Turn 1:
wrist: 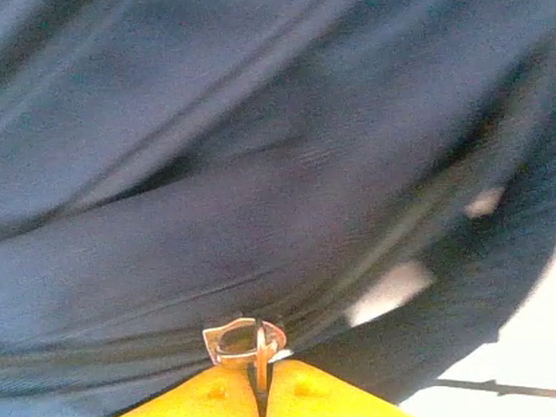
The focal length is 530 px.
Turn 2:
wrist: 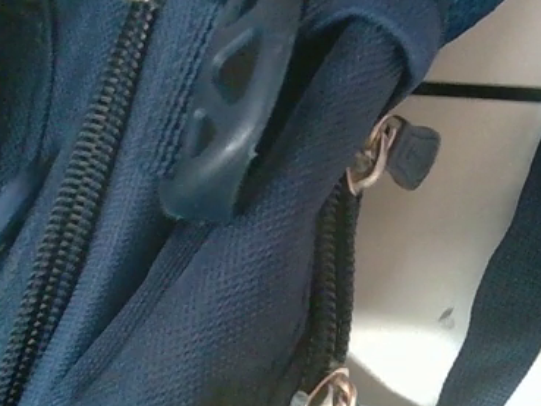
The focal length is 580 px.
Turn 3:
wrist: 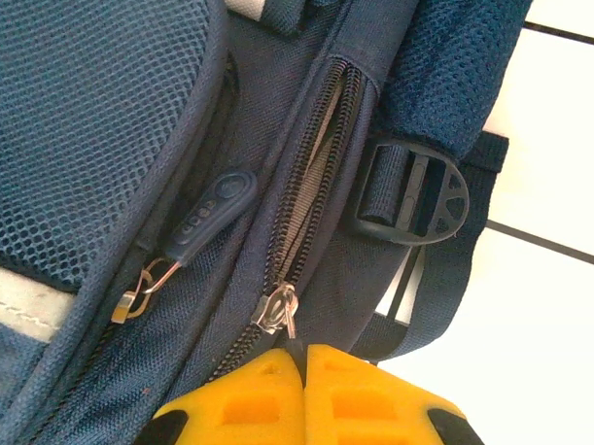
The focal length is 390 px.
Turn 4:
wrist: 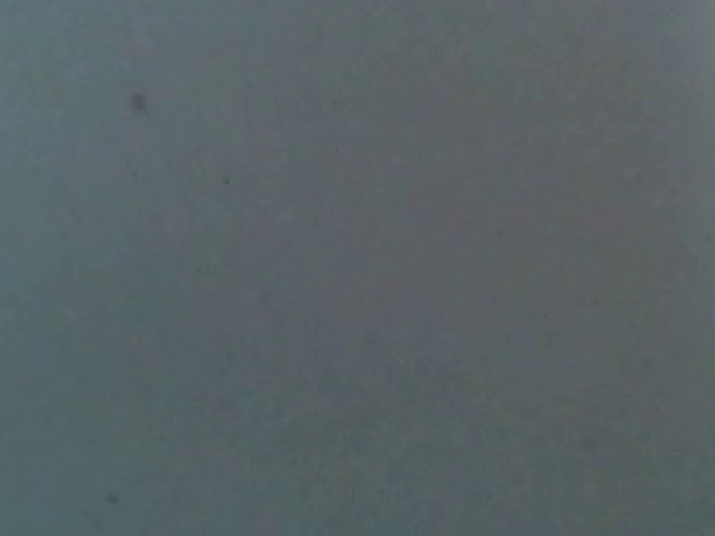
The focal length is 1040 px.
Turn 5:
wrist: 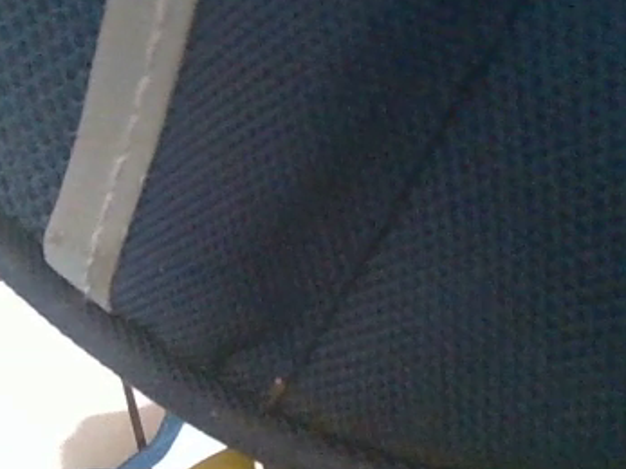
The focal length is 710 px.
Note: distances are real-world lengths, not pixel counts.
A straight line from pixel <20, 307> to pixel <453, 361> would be 22.6 cm long.
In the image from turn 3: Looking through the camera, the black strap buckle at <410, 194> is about 12.3 cm away.
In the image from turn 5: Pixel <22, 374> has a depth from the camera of 25.2 cm.
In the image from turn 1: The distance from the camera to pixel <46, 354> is 13.0 cm.
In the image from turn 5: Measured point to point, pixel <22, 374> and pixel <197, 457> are 7.8 cm apart.
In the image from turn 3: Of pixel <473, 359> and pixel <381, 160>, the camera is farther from pixel <473, 359>.
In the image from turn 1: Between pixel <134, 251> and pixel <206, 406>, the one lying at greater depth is pixel <134, 251>.
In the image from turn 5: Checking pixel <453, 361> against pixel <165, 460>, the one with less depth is pixel <453, 361>.
